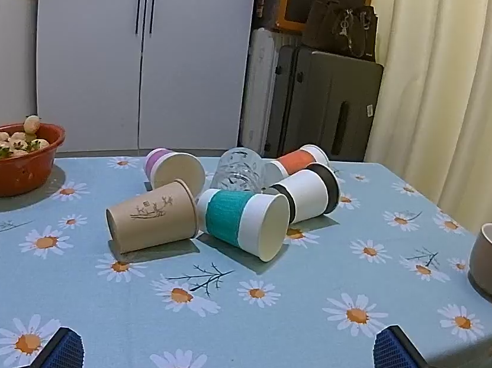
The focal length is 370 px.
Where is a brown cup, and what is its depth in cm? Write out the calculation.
Position in the image: (158, 217)
Opposite edges: (112, 237), (195, 204)
Apparent span = sqrt((195 - 112)**2 + (237 - 204)**2) = 89 px
True span ~ 9.6 cm
Distance from the camera = focal length * true span / apparent span = 370 * 9.6 / 89 = 39.9 cm
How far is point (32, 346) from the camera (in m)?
0.26
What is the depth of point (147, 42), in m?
1.49
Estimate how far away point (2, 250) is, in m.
0.36
